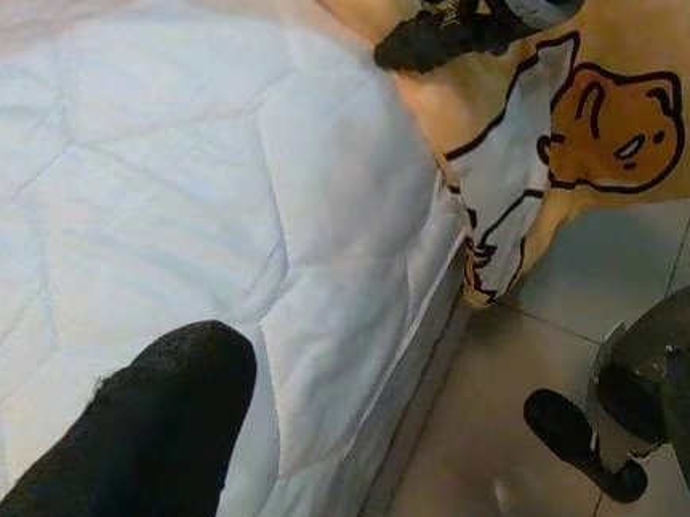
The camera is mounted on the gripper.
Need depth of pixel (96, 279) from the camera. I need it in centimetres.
32.4 cm
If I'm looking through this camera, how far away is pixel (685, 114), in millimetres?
491 mm
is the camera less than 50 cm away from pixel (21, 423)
yes
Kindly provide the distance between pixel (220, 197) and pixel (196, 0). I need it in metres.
0.122 m
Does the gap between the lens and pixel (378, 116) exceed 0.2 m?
yes
